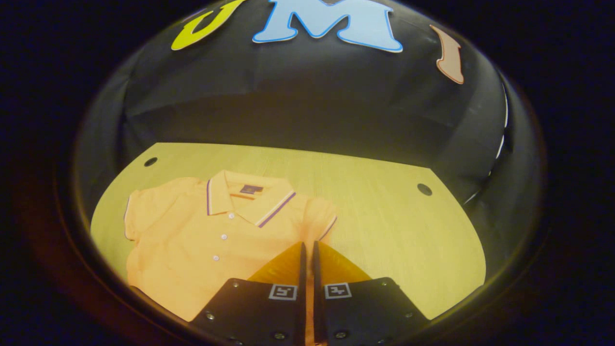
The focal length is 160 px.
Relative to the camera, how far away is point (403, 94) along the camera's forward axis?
0.292 meters

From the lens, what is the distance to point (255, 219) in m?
0.224

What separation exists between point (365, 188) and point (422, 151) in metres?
0.302

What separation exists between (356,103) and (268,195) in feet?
1.025

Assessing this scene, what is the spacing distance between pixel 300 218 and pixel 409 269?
8.58 inches

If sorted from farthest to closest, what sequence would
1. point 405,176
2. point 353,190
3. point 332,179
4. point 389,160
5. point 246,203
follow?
point 389,160 > point 405,176 > point 332,179 > point 353,190 > point 246,203

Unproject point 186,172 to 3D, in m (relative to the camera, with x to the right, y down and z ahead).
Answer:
(-0.305, -0.004, 0.301)

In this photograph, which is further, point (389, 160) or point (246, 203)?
point (389, 160)

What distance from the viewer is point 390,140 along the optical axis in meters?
0.404

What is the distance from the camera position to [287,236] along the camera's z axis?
0.210m

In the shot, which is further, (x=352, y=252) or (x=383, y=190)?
(x=383, y=190)

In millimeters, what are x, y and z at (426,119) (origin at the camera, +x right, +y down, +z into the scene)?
(354, -185, 334)

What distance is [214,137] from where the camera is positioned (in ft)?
1.357

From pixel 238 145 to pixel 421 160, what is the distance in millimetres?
629

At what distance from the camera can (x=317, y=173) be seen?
0.362 m

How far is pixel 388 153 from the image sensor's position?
43.9cm

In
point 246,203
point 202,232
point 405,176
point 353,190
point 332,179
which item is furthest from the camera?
point 405,176

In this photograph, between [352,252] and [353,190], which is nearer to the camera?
[352,252]

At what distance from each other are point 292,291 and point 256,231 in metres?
0.167

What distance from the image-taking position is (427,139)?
38.2 centimetres

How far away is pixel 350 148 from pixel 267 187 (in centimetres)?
27.4

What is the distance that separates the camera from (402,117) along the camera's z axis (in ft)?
1.128

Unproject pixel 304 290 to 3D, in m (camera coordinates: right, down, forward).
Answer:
(-0.002, 0.079, 0.066)
